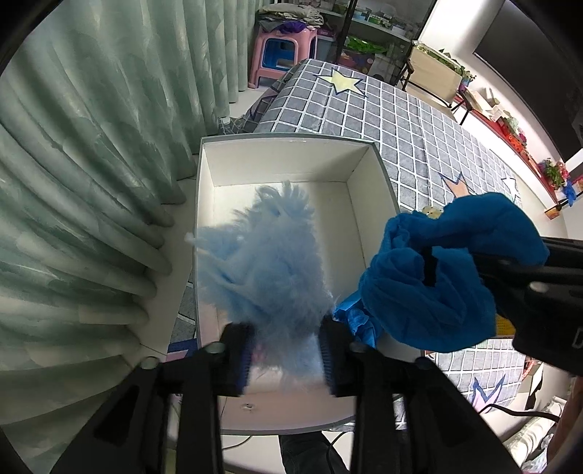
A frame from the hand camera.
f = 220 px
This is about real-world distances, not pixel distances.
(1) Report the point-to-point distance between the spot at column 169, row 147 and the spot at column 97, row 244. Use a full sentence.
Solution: Measured in 3D, the distance from the spot at column 169, row 147 to the spot at column 97, row 244 is 0.447 m.
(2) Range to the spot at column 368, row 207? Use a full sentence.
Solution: From the lens, the spot at column 368, row 207 is about 0.266 m away.
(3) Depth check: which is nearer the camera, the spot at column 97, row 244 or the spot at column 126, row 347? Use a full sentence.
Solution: In the comparison between the spot at column 97, row 244 and the spot at column 126, row 347, the closer to the camera is the spot at column 97, row 244.
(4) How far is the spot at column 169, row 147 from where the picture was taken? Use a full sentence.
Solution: The spot at column 169, row 147 sits 0.669 m from the camera.
